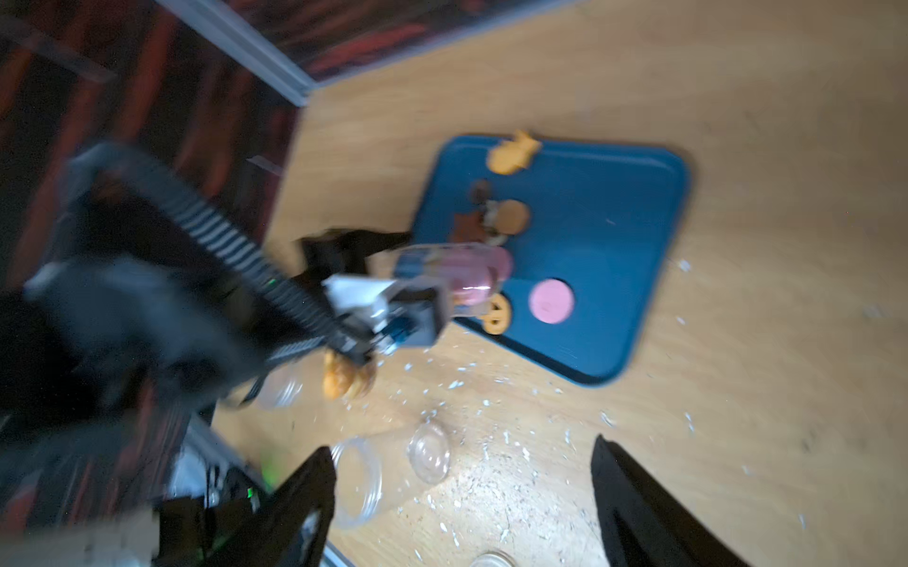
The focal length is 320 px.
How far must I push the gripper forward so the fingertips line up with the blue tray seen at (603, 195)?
About 26.6 centimeters.
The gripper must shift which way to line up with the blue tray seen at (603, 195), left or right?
Right, no doubt.
